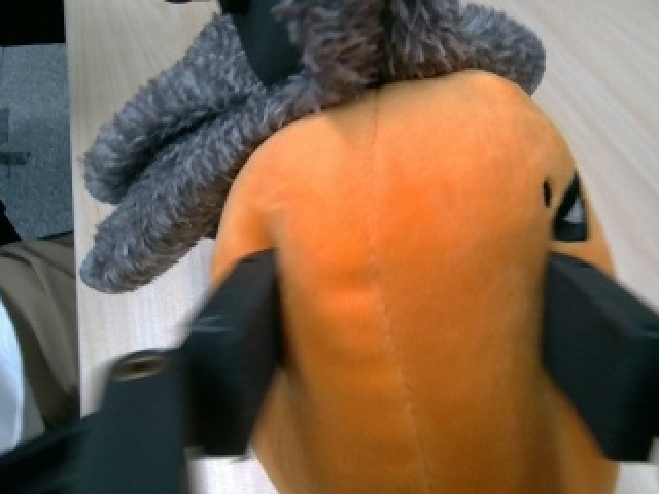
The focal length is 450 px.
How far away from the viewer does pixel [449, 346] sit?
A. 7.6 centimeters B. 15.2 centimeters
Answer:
A
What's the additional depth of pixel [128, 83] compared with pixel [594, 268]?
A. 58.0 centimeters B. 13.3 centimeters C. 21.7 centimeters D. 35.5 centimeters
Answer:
C
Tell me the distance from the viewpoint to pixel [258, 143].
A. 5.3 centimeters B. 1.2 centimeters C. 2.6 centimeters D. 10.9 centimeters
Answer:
D
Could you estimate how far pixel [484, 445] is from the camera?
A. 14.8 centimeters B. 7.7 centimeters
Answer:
B
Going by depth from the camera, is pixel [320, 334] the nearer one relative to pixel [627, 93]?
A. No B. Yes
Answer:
B
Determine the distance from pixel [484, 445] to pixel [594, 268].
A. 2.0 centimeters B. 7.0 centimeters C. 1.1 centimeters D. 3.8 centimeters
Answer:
D
